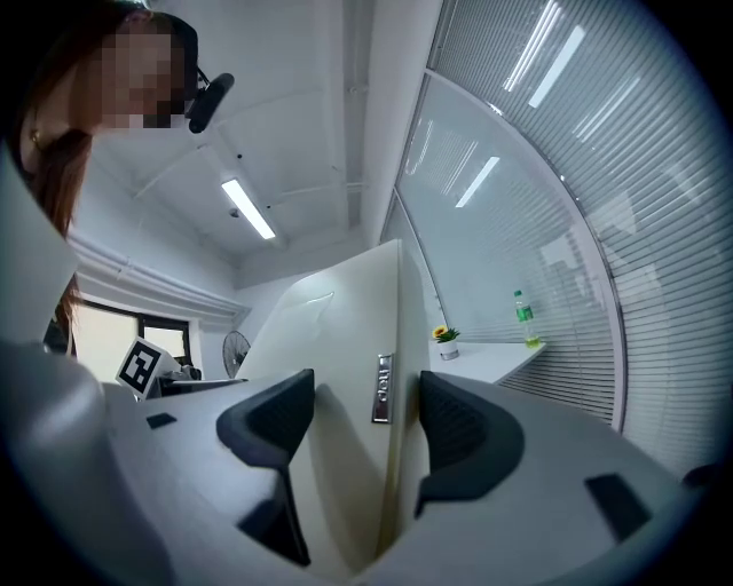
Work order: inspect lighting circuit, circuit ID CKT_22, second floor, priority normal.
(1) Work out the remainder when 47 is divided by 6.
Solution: The remainder is 5.
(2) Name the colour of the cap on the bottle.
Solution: Green
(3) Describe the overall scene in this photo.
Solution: A gripper with dark padded jaws is positioned around a large cream-coloured object with a shiny metallic badge, in a white room with ceiling lights. To the right, a potted flower and a bottle stand on a white surface beside a glass partition with blinds. A person with long hair and a blurred face leans in at the upper left, and a fan and a window are visible in the background.
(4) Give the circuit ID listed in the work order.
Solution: CKT_22
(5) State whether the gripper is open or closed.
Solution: The gripper is open, with its jaws apart on either side of the cream object.
(6) Need to know the nearer one: the spot at <231, 279> or the spot at <514, 329>.
Solution: the spot at <514, 329>
(7) closer one? the spot at <379, 295> / the small label @ <381, 389>
Solution: the small label @ <381, 389>
